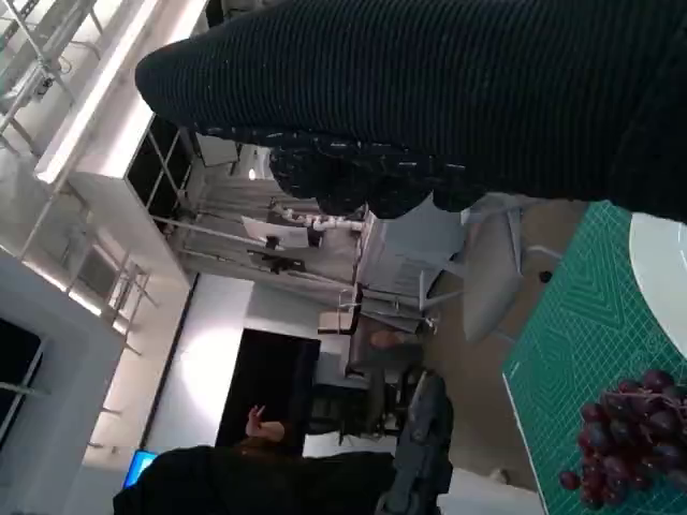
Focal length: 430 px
viewer distance to the point at (587, 496)	38.7 centimeters
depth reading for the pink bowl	Not in this picture
depth reading for the grapes	34.5 centimeters
